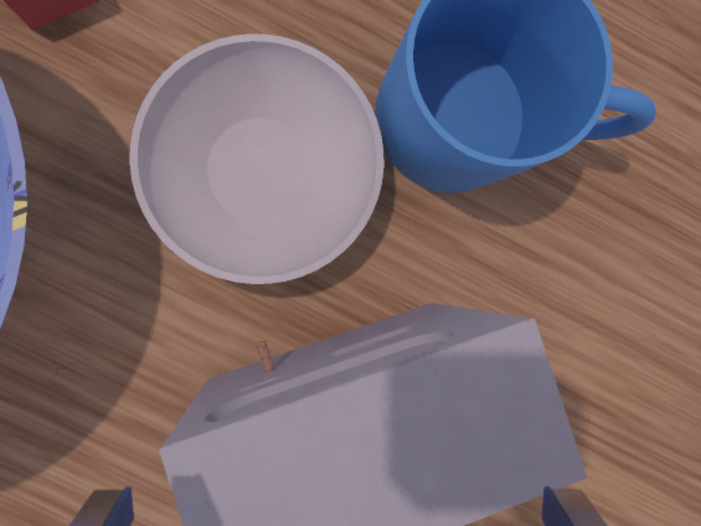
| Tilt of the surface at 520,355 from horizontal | 0 degrees |
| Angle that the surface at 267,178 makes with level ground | 0 degrees |
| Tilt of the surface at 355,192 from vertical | 39 degrees |
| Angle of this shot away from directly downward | 8 degrees |
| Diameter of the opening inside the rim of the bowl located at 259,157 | 108 mm |
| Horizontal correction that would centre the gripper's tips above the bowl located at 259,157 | 110 mm |
